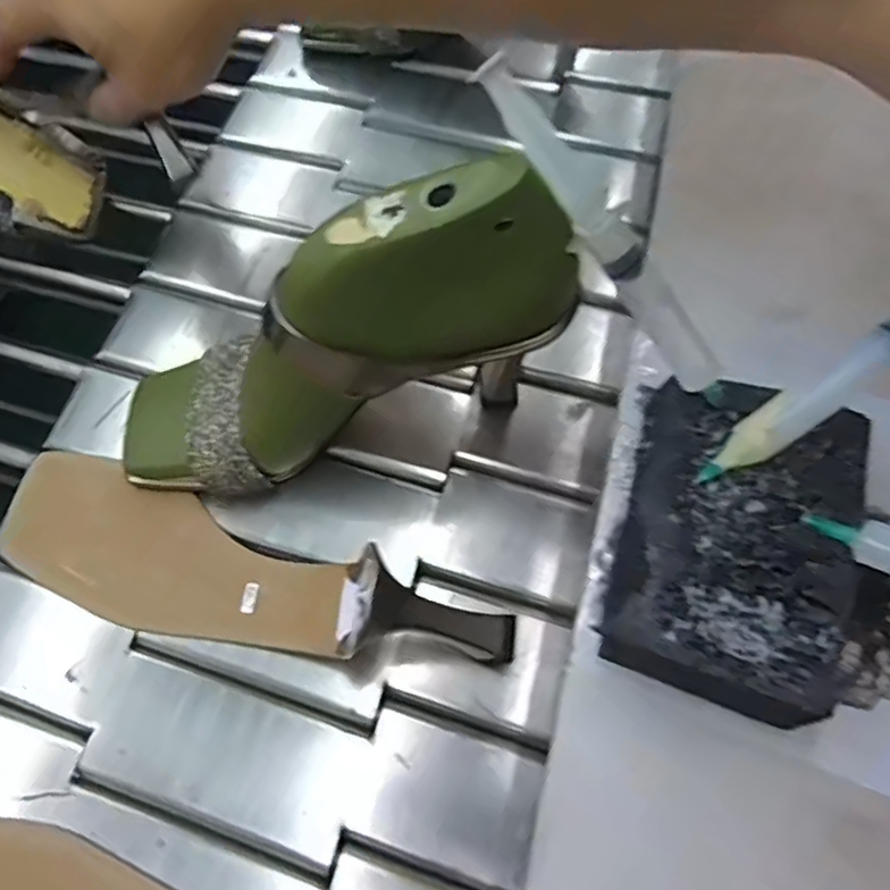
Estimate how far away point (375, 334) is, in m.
0.298
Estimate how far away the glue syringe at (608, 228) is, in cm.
27.9
